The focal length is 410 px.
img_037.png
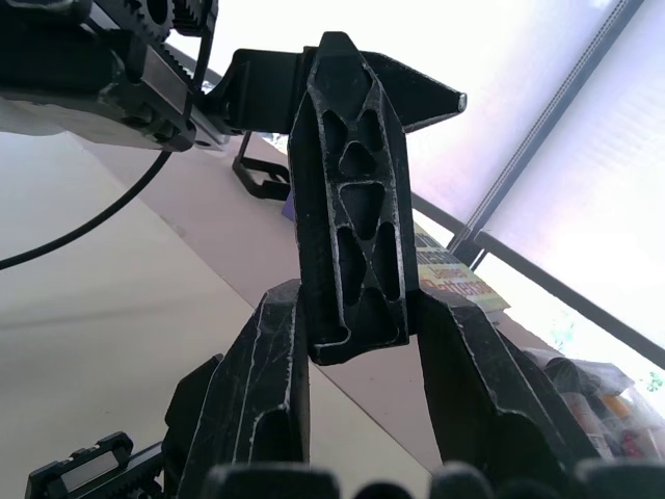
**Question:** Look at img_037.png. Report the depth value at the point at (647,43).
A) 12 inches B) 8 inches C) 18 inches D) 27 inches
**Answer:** D

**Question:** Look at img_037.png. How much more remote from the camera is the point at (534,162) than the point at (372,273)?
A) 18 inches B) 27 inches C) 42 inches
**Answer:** B

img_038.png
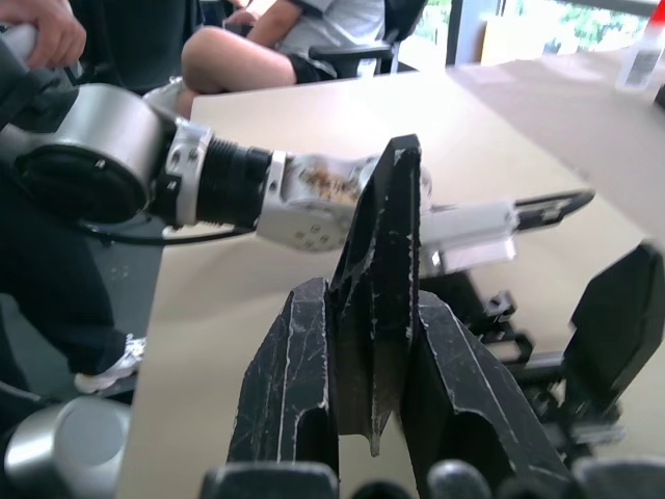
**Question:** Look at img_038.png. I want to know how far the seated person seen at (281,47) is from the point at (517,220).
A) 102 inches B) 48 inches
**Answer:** B

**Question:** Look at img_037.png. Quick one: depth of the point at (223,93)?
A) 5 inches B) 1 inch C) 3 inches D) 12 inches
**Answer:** A

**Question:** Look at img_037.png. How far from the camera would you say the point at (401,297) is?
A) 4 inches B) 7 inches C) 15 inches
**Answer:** A

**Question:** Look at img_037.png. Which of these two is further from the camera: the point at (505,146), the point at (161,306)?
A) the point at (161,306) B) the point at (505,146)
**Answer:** B

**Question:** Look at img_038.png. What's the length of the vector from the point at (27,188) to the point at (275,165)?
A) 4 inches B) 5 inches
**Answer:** B

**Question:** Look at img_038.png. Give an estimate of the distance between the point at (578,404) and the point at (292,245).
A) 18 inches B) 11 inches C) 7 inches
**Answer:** C

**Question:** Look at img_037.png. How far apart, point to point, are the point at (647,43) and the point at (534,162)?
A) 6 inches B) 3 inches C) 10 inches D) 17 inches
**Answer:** C

